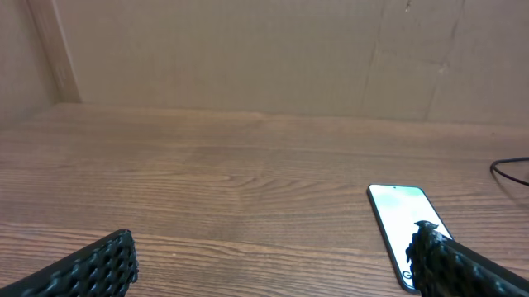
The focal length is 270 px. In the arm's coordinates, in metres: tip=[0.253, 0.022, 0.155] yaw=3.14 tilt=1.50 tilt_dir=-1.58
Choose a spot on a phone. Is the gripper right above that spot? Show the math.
Phone: at (401, 205)
Spot straight below the gripper: below the image
Offset right in the image ≈ 0.186 m
Offset up in the image ≈ 0.200 m
Image right, in the arm's axes = (cos(yaw), sin(yaw)) = (cos(3.14), sin(3.14)) = (-1.000, 0.002)
Image up, in the arm's axes = (-sin(yaw), cos(yaw)) = (-0.002, -1.000)
Move = offset right × image right + offset up × image up = 0.186 × (-1.000, 0.002) + 0.200 × (-0.002, -1.000) = (-0.186, -0.200) m
New position = tip + move = (0.253, 0.022) + (-0.186, -0.200) = (0.067, -0.178) m
Length of the move = √((-0.186)² + (-0.200)²) = 0.273 m
Lined up (within 0.02 m)? 0.273 ≥ 0.02, so no
